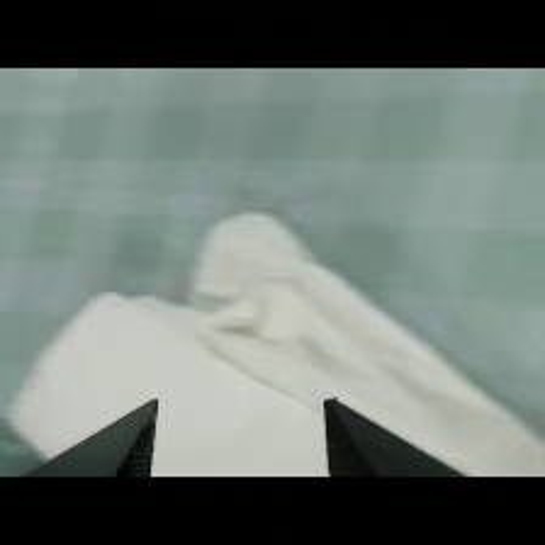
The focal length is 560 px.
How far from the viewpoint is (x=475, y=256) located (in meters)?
0.30

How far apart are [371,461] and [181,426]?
0.23 meters

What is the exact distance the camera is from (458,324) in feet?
1.00

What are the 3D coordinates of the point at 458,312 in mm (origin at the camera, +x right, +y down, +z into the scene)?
(121, 5, 305)

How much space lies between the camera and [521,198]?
0.984 feet

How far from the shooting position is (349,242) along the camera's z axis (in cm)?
33.5

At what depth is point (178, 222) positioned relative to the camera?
1.256ft

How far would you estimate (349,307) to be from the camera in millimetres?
331

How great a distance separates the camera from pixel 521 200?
300 mm

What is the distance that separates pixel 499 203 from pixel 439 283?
53mm

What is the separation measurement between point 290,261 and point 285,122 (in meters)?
0.09

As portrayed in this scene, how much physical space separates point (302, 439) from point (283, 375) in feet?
0.13

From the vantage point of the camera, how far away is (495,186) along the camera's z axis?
30.6 cm

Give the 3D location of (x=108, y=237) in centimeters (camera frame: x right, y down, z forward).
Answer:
(-9.3, -4.8, 40.6)

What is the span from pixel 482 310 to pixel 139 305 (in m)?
0.22

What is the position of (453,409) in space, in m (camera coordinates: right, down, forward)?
(0.117, 0.058, 0.302)

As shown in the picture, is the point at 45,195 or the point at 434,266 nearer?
the point at 434,266

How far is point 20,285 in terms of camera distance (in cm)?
43.3

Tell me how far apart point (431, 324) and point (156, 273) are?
0.18 m

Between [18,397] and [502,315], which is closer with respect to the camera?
[502,315]
